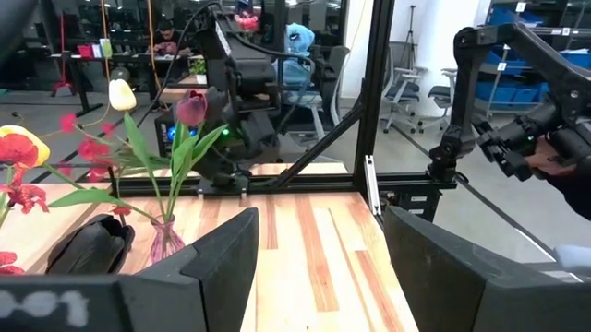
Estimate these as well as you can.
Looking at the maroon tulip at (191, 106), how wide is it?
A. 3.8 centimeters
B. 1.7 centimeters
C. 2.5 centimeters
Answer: A
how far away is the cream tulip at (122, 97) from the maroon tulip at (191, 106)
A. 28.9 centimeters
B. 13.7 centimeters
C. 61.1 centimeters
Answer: B
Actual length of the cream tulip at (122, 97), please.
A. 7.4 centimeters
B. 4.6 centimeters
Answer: B
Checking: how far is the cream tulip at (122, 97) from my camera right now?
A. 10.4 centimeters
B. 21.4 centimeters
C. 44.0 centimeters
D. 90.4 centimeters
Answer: C
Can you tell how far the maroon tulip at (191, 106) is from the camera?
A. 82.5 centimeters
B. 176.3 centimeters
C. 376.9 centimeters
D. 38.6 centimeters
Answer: D
